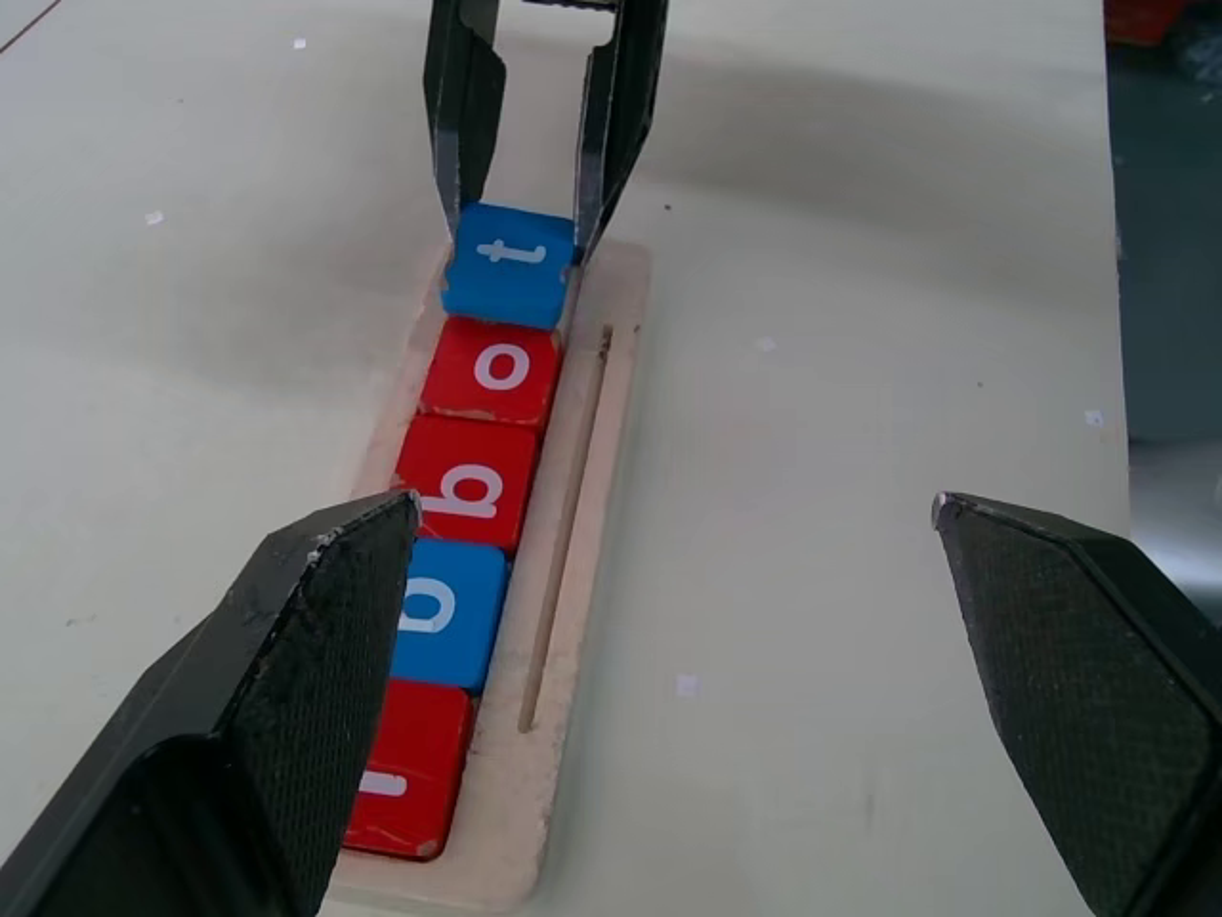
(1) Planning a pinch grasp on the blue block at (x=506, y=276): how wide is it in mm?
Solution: That'd be about 29 millimetres.
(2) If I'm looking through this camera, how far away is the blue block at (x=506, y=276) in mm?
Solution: Somewhere near 188 millimetres.
